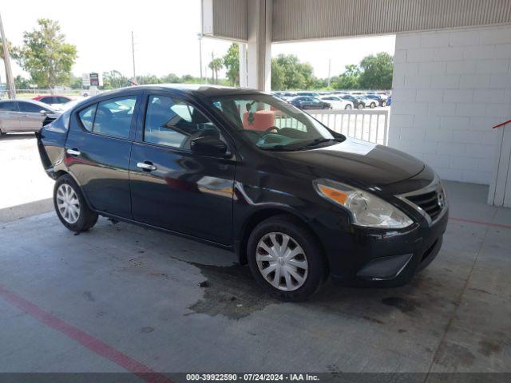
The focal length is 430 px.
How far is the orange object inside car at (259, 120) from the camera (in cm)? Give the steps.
Endpoints: (242, 120), (274, 120)
True size ≈ 31.6 cm
Apparent size = 274 - 242 = 32 px
Depth = focal length × true size / apparent size = 430 × 31.6 / 32 = 424.6 cm
